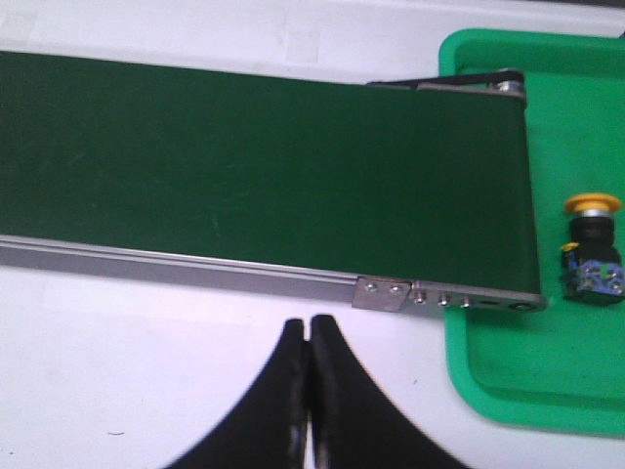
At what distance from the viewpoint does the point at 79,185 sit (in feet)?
1.045

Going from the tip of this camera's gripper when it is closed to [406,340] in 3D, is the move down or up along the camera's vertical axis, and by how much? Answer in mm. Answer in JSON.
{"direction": "down", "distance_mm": 52}

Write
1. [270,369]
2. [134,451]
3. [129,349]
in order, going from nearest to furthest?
[270,369] < [134,451] < [129,349]

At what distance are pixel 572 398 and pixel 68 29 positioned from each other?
0.521 m

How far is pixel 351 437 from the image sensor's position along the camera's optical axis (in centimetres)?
6.5

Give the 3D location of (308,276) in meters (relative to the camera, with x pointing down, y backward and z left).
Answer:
(0.033, -0.301, 0.001)

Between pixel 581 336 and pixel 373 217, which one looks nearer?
pixel 373 217

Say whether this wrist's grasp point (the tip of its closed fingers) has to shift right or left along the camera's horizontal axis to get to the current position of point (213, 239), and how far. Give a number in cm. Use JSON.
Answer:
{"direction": "left", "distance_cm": 6.4}

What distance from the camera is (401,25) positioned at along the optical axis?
0.471m

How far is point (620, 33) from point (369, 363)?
40.3 centimetres

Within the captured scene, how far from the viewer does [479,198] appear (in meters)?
0.316

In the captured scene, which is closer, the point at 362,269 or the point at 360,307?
the point at 362,269

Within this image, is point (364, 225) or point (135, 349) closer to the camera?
point (364, 225)

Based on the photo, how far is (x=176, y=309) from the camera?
35.3cm

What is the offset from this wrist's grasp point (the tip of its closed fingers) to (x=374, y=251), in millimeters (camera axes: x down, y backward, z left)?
(-14, -184, -38)

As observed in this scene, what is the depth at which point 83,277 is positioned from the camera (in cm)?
36.3

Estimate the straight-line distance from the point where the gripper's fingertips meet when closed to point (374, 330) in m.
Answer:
0.242

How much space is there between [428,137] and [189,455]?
0.992 feet

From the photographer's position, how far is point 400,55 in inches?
17.92

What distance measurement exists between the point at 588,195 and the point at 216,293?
282mm

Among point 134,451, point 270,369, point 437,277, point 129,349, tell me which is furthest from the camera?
point 129,349

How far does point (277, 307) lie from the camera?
0.355 metres

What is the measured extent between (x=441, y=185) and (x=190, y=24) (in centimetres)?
30.0

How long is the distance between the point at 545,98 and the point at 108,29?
40.9 cm

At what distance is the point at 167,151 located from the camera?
0.330 meters

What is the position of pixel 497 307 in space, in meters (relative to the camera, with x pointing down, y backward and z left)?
(0.053, -0.304, -0.118)

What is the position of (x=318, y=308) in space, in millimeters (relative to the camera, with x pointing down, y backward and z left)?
(63, -356, -7)
